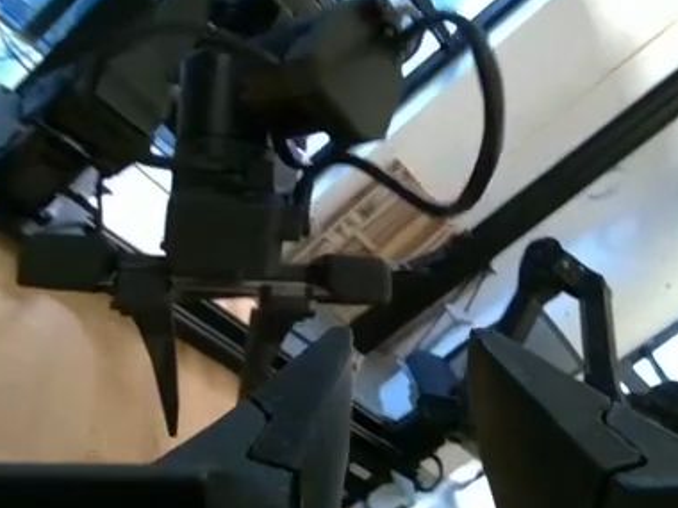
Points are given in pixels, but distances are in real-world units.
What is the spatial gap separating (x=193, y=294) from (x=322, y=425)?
0.860 feet

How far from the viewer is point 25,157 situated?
18.44 inches

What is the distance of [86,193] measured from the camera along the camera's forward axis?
0.546 metres

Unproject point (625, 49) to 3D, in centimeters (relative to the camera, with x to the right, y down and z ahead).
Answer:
(161.0, -115.4, 317.6)

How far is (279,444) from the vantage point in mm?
63

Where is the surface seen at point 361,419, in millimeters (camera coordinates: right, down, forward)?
(28, 209, 728)

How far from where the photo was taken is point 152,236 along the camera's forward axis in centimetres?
67.9

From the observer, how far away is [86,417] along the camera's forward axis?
1.411 feet

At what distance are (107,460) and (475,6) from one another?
343.0 cm

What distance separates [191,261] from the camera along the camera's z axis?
29.4 cm

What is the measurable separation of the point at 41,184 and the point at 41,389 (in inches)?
6.69

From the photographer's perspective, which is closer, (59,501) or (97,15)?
(59,501)

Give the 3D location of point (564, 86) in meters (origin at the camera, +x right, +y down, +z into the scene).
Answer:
(1.295, -0.963, 3.262)

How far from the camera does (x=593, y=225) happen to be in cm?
317.8

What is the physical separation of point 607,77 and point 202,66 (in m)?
3.449

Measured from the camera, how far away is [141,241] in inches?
25.23

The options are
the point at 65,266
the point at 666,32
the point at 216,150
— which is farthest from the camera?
the point at 666,32

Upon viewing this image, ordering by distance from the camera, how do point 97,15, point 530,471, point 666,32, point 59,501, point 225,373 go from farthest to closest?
point 666,32, point 97,15, point 225,373, point 530,471, point 59,501

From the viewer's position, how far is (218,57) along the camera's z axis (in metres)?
0.309

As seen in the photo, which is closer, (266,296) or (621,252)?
(266,296)

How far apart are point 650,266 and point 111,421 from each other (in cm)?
333.3

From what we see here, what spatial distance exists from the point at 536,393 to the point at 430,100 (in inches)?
137.78

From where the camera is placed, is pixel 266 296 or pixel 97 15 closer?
pixel 266 296
